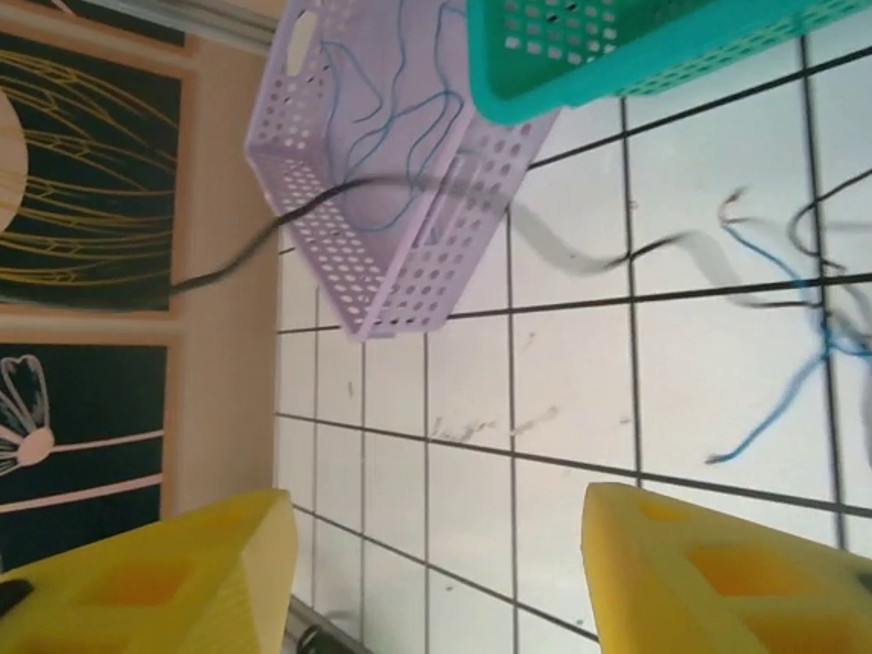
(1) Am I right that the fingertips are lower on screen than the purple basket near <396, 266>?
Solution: yes
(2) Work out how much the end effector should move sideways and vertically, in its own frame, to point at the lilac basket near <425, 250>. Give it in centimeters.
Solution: 0.2 centimeters to the left; 8.3 centimeters down
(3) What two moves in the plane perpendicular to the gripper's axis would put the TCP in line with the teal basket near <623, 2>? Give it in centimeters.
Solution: 11.5 centimeters to the right; 7.0 centimeters up
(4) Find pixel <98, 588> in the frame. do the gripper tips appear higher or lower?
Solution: higher
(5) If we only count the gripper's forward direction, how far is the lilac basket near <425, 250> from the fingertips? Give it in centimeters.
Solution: 31.4 centimeters
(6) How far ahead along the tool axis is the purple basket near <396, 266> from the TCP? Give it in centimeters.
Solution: 30.1 centimeters
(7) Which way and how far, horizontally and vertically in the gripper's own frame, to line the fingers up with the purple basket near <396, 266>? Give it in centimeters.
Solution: 2.2 centimeters to the left; 9.0 centimeters down
